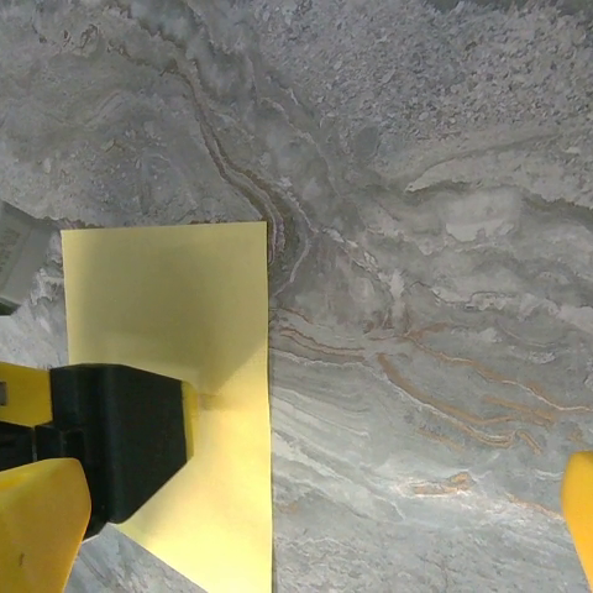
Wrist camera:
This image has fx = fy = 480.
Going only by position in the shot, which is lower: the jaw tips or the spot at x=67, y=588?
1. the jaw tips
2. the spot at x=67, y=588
2
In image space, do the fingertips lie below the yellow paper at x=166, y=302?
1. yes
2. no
1
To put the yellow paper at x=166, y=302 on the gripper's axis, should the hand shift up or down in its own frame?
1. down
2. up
1
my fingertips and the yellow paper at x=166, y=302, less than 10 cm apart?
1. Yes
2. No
2
